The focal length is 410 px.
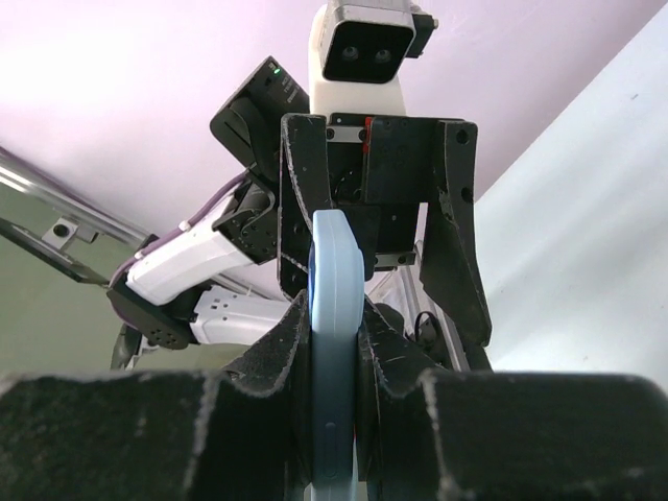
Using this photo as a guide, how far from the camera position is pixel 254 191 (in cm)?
36.1

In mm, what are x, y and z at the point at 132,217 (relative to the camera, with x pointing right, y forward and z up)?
(-397, 780, 69)

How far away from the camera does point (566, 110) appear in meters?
0.60

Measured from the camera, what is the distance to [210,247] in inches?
15.66

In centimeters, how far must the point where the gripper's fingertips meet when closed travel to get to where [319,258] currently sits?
4.6

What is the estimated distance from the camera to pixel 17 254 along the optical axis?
82.4 cm

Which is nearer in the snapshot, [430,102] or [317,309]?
[317,309]

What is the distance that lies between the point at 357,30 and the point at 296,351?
17.1cm

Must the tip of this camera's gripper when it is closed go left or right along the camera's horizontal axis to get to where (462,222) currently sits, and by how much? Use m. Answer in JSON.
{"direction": "right", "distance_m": 0.068}

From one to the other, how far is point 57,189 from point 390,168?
74.2cm

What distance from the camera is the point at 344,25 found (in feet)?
0.64

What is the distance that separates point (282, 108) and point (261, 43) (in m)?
0.40

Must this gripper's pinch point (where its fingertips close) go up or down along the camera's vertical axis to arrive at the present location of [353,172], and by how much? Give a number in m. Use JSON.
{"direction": "up", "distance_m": 0.066}

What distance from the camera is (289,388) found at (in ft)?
0.22

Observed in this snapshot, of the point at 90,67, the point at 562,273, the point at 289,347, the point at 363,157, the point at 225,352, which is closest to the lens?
the point at 289,347

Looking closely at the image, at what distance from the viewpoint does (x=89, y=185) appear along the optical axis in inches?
29.29

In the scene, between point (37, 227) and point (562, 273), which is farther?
point (37, 227)

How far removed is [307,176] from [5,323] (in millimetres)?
970

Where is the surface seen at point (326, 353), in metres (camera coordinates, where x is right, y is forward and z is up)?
(-0.003, 0.103, -0.025)

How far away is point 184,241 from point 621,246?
44.2 cm

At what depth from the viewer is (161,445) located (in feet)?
0.10

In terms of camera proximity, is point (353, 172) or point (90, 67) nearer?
point (353, 172)

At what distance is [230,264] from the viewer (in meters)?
0.41

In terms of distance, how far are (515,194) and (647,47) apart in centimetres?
23.9

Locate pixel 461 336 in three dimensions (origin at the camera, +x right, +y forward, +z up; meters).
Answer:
(0.172, 0.569, -0.116)

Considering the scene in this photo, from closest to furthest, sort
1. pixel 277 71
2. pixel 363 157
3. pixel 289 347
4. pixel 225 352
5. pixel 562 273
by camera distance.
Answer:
pixel 289 347 → pixel 363 157 → pixel 277 71 → pixel 562 273 → pixel 225 352

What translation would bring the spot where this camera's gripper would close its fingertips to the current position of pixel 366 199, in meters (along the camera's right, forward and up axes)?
(0.018, 0.093, 0.048)
